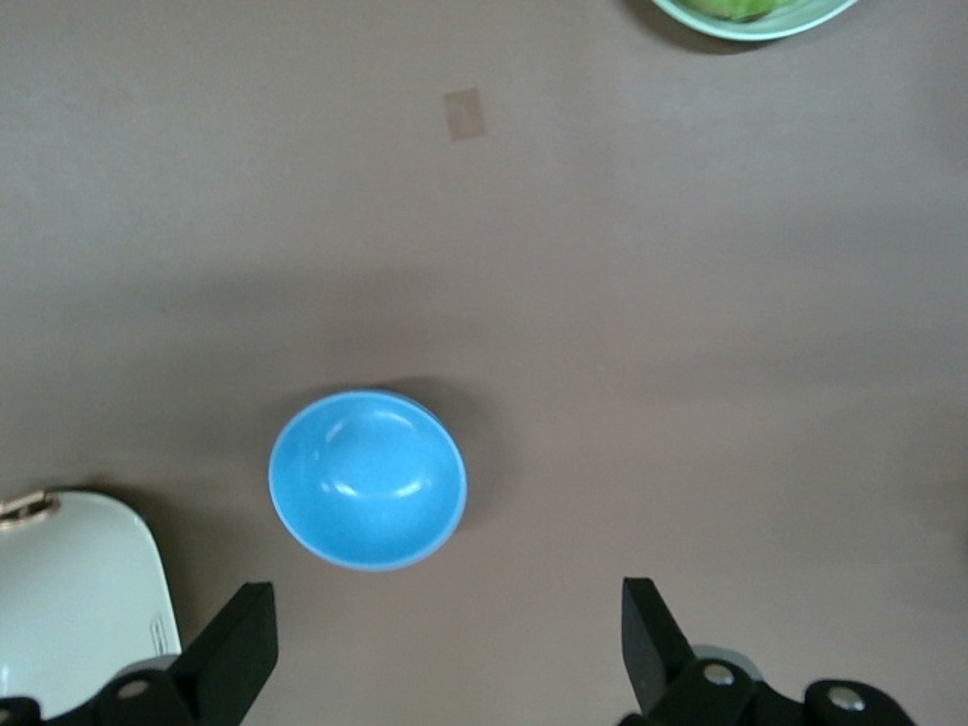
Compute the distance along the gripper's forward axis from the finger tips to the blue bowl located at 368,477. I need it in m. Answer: Roughly 0.282m.
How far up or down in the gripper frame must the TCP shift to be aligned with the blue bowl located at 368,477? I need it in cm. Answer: Shift 4.5cm down.
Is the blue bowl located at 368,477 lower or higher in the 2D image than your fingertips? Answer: The blue bowl located at 368,477 is higher in the 2D image.
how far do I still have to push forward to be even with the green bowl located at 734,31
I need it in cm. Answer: 21.3cm ahead.
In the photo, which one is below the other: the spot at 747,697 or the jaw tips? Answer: In the photo, the spot at 747,697 is below the jaw tips.
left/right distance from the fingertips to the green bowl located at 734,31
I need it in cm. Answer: Estimate: 16.0cm right.
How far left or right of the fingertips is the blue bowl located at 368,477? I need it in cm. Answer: 8.3cm left or so.
